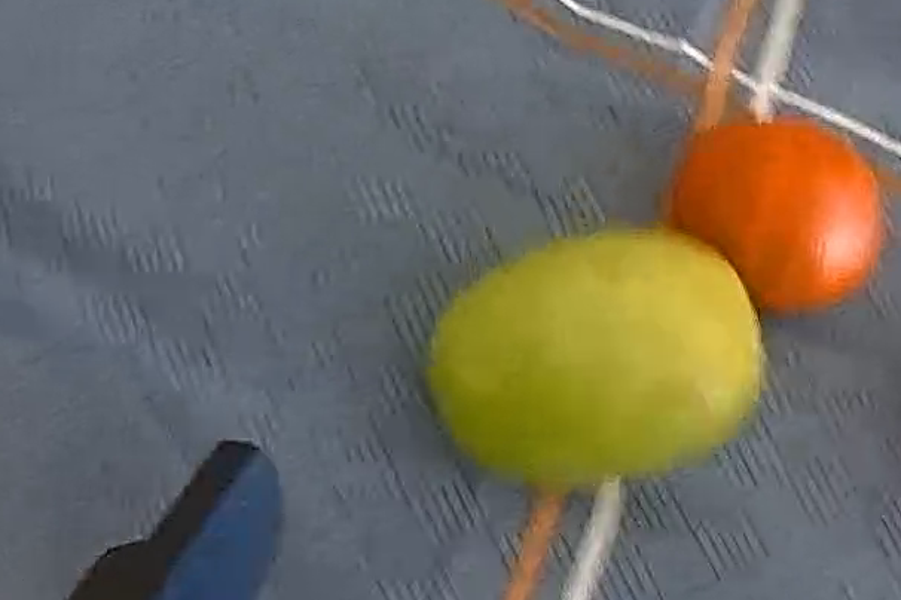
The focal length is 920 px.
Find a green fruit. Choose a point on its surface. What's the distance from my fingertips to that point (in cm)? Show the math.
Where the fingertips would meet: at (583, 436), depth ≈ 13.1 cm
Green fruit: at (599, 358), depth ≈ 12.3 cm
Ahead = object depth - fingertip depth = 12.3 - 13.1 = -0.8 cm
Right of the fingertips ≈ 0.2 cm
Down from the fingertips ≈ -1.3 cm
Total distance = √(ahead² + right² + down²) = √((-0.8)² + 0.2² + (-1.3)²) = 1.5 cm
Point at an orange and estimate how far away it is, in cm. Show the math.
Location: (790, 204)
Edge pixels: (702, 131), (864, 282)
Size in pixels = √((864 - 702)² + (282 - 131)²) = 221 px
True size ≈ 3.7 cm
Depth = focal length × true size / size in pixels = 920 × 3.7 / 221 = 15.4 cm
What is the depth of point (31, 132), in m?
0.15
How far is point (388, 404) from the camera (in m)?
0.14
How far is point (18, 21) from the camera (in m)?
0.15
